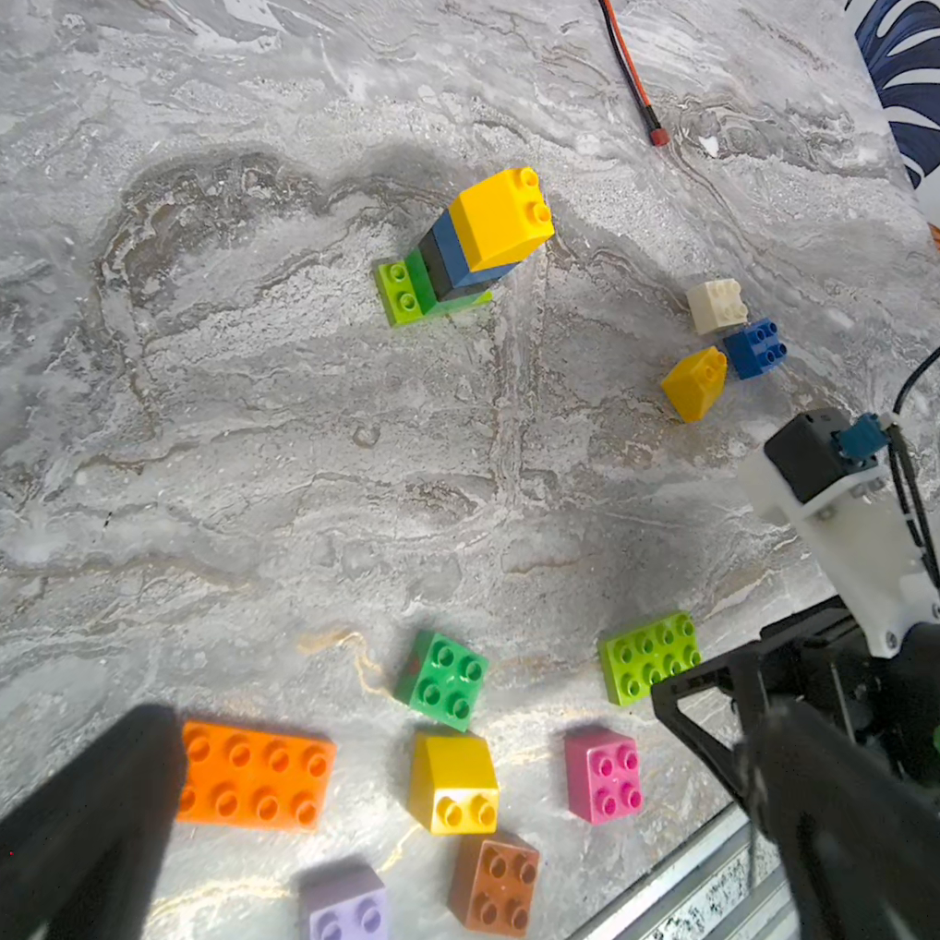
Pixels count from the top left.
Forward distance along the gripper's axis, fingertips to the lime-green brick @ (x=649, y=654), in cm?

18.6 centimetres

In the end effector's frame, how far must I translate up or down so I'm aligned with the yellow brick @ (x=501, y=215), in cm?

2.7 centimetres up

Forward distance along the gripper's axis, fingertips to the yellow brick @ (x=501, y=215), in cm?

21.8 centimetres

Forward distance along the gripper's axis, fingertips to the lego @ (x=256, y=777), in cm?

9.6 centimetres

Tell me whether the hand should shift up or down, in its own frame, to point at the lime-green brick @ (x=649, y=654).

down

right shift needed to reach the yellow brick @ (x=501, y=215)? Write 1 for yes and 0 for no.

1

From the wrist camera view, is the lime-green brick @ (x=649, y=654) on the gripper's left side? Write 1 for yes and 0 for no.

0

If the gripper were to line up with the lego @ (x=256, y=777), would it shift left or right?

left

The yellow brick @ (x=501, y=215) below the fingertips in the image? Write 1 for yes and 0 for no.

0

